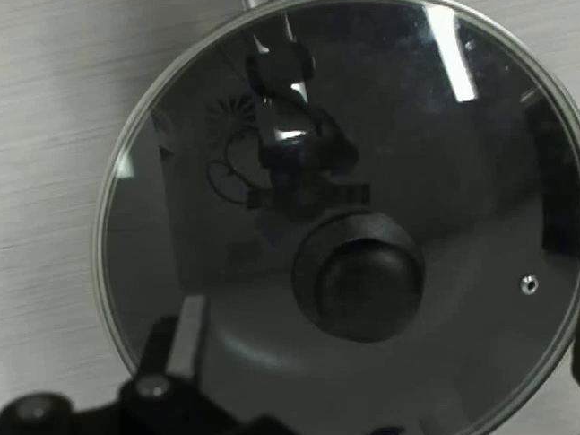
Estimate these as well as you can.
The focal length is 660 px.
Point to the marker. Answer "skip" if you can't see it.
skip
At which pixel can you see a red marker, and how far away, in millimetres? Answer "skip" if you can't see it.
skip
In terms of depth, which comes first from the camera: point (169, 331) or point (44, 344)?
point (169, 331)
